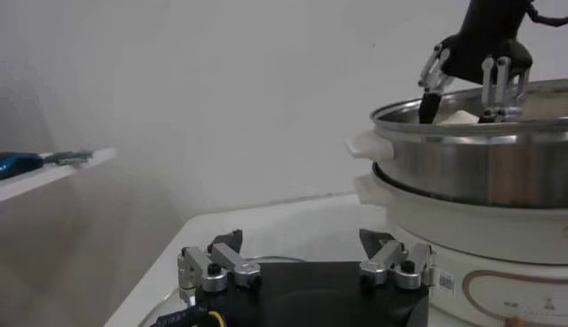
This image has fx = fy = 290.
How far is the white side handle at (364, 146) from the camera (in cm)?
34.7
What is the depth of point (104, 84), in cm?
66.2
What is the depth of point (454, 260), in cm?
28.8
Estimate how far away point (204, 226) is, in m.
0.668
